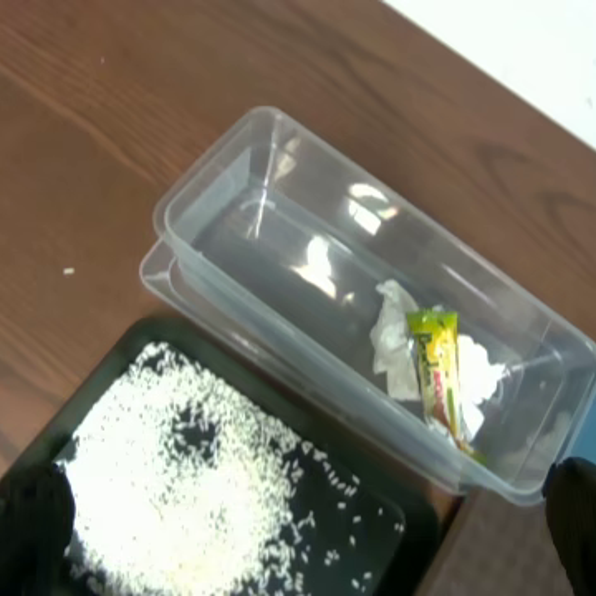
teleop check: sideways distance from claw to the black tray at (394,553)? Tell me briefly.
Estimate: 0.069 m to the right.
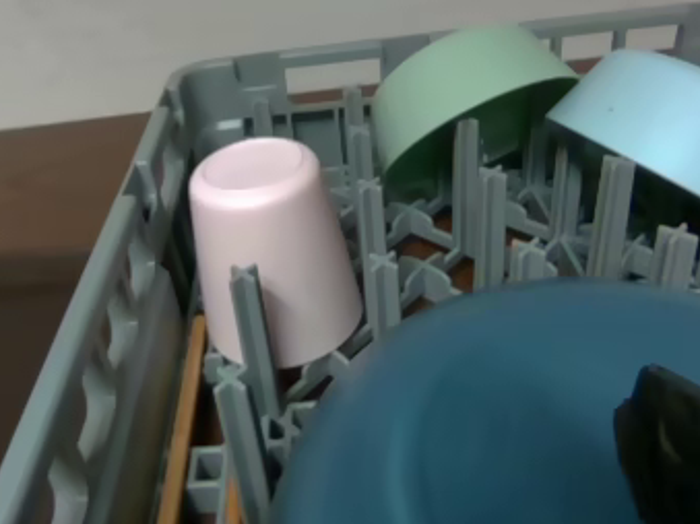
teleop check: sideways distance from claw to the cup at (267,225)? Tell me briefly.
Estimate: 0.006 m to the left.
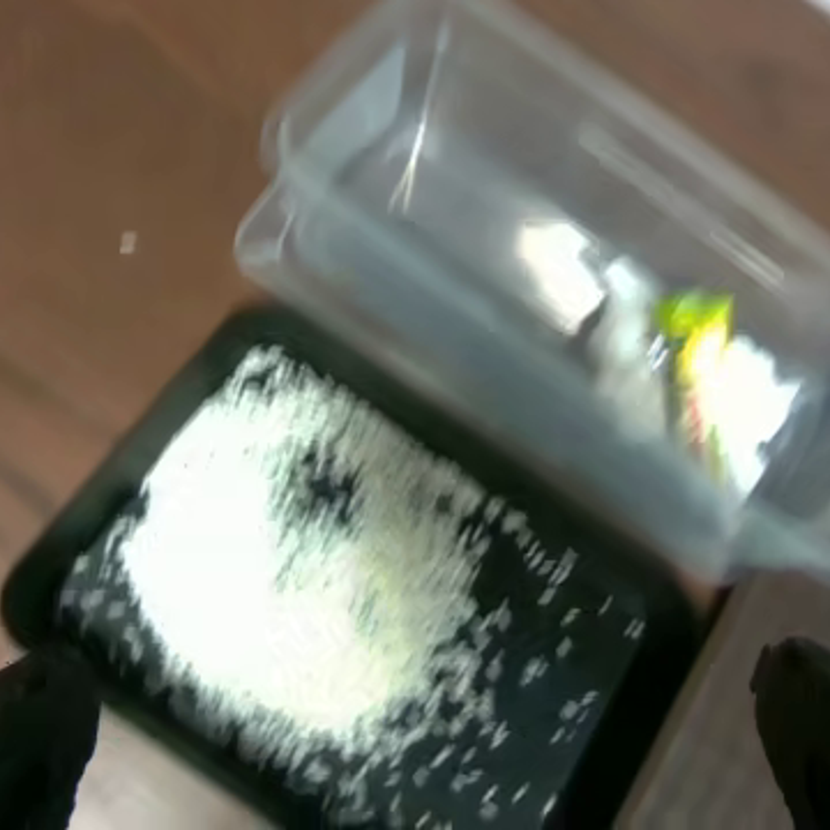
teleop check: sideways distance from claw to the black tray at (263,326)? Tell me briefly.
Estimate: 0.082 m to the left.
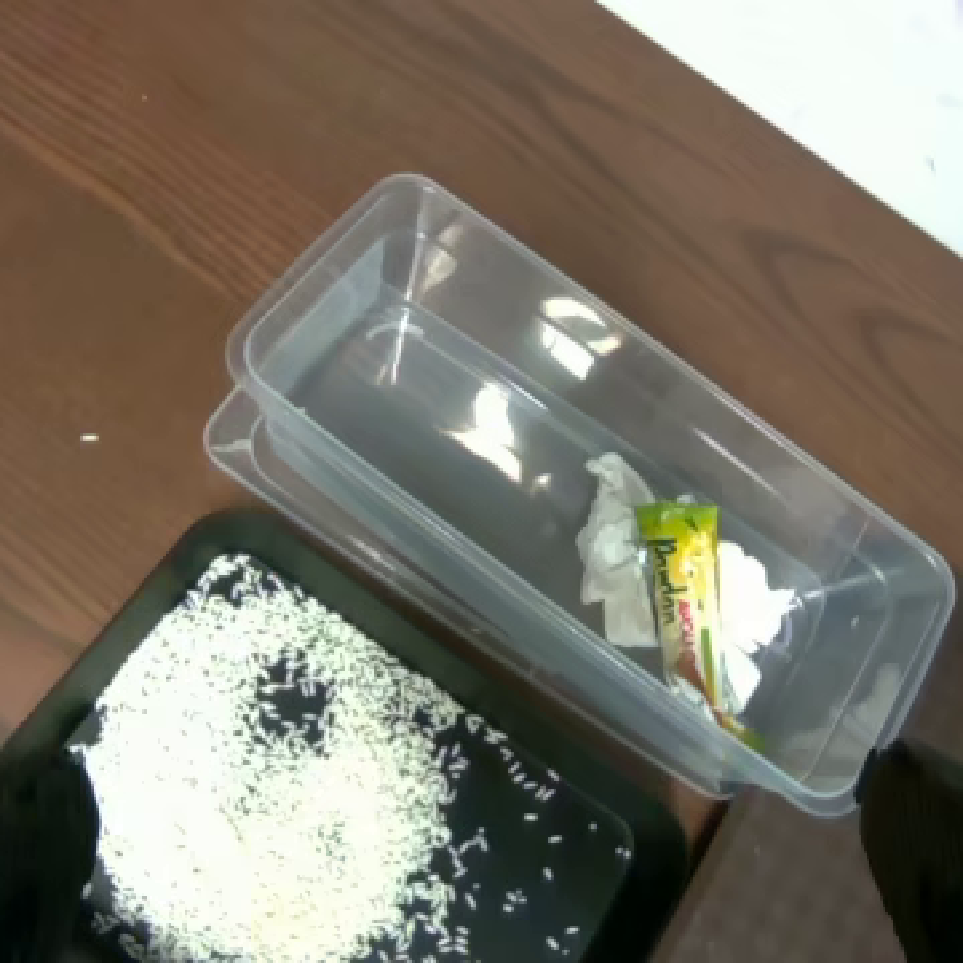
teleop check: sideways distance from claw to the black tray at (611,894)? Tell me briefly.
Estimate: 0.066 m to the right.
